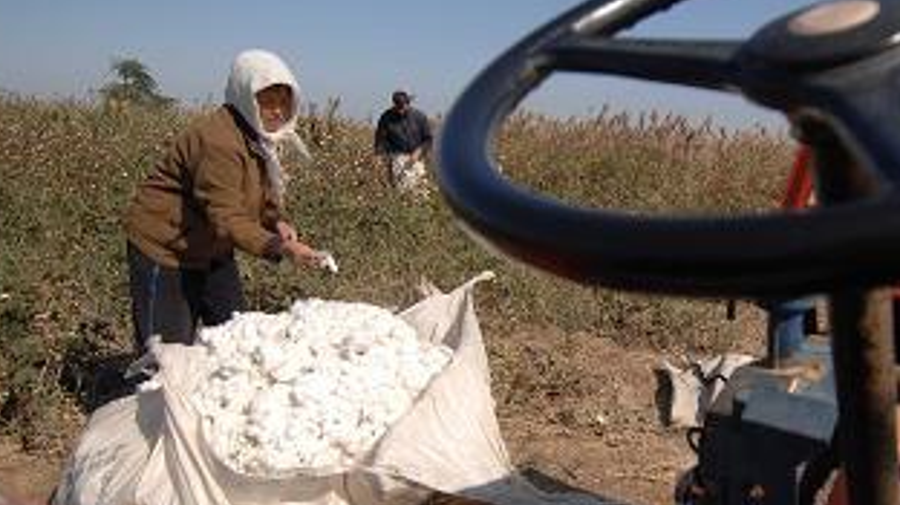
### What depth would a depth sensor at the camera report for the woman at [214, 206]? Tell me briefly.
Seen from the camera, the woman at [214, 206] lies at a depth of 13.1ft.

